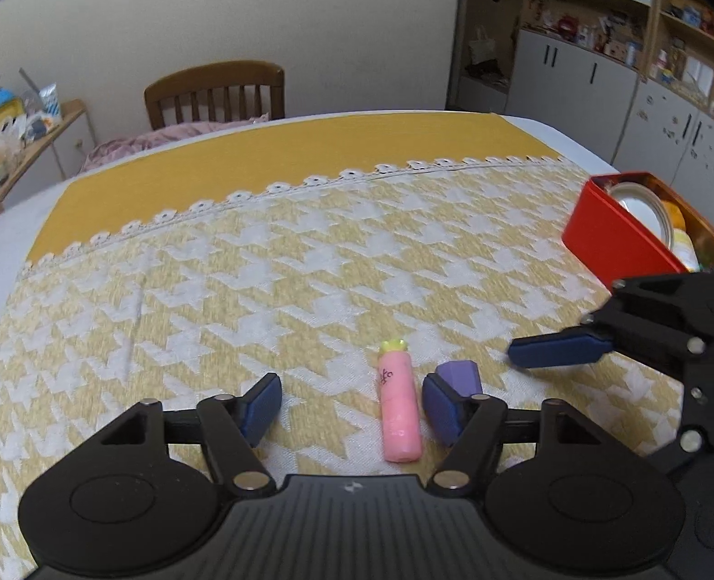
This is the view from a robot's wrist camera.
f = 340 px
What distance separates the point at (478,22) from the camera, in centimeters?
209.9 cm.

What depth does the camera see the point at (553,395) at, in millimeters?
161 mm.

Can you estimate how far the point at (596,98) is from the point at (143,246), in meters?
2.312 m.

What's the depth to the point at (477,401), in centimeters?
10.4 cm.

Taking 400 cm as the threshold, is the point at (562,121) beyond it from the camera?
No.

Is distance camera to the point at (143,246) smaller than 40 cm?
Yes.

